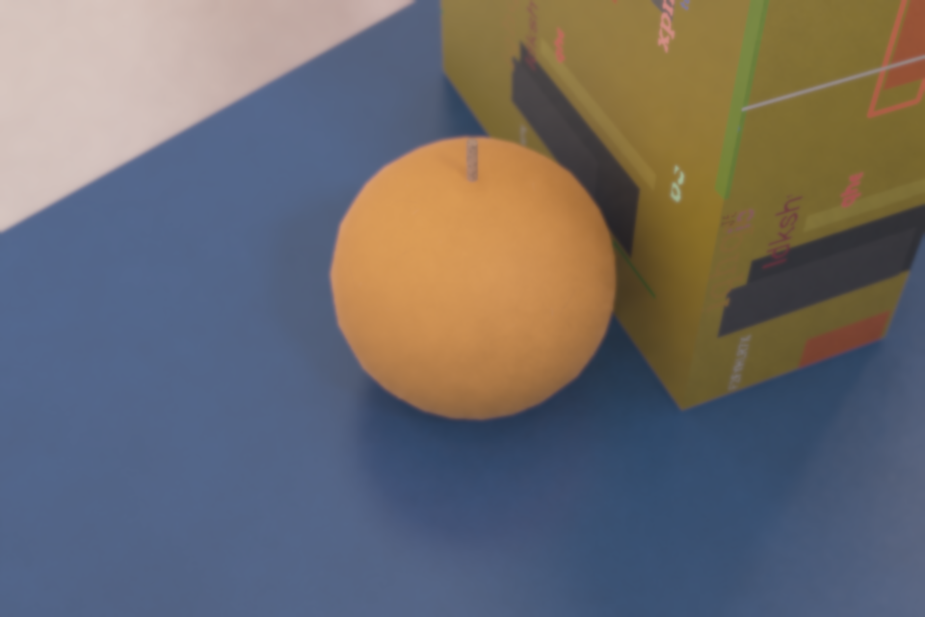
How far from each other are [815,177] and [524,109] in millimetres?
105

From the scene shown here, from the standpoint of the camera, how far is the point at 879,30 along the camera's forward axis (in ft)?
0.73

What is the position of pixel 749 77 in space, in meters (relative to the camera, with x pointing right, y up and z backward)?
(0.054, 0.043, -0.216)

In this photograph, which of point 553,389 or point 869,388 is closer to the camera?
point 553,389

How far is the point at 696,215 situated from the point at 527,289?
40 mm

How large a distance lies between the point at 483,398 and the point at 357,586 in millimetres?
50

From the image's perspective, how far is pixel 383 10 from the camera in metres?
0.59

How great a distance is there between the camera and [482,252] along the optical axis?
0.809ft

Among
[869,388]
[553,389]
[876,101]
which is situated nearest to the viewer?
[876,101]

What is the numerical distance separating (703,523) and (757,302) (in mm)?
53

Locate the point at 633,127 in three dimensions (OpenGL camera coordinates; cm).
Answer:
(4.0, 4.2, -26.7)

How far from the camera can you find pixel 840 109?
0.23m

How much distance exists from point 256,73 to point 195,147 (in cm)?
19.9

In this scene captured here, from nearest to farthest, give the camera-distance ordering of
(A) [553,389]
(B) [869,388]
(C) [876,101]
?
(C) [876,101] < (A) [553,389] < (B) [869,388]

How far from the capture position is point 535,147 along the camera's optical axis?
13.00 inches

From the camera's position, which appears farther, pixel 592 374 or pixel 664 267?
pixel 592 374

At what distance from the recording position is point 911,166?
25.6 cm

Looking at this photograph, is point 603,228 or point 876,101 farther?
point 603,228

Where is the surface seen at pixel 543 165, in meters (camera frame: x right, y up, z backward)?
(0.019, 0.033, -0.266)

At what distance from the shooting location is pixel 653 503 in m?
0.27

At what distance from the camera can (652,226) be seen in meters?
0.27

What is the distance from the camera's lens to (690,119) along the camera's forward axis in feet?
0.79

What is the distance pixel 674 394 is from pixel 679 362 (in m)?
0.01
